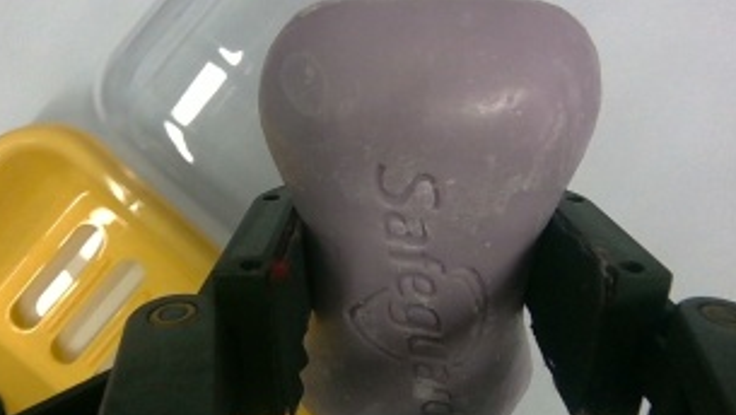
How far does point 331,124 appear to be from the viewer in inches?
2.59

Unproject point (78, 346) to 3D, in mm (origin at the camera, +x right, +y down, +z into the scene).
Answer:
(-95, 46, 171)

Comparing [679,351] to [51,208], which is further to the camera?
[51,208]

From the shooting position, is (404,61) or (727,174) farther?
(727,174)

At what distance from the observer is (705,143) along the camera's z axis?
17.7cm

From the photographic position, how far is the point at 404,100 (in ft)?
0.210

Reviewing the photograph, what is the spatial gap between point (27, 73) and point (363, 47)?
164 millimetres

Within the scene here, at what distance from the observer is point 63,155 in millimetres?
144

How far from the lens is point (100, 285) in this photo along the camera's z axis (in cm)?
17.1

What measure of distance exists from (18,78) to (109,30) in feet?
0.118

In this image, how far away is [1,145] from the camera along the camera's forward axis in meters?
0.142

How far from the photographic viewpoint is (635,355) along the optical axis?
2.83 inches

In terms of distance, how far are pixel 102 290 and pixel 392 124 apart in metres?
0.144

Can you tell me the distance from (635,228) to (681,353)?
12.4 cm

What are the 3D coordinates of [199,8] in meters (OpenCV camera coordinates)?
(-0.057, -0.068, 0.178)

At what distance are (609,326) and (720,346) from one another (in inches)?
0.50

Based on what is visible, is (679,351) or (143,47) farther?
(143,47)

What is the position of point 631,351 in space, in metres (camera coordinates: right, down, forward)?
(0.036, 0.020, 0.072)

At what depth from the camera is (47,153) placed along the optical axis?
0.146 metres

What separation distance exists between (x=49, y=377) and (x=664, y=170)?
0.216 m

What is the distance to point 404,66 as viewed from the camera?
0.065m
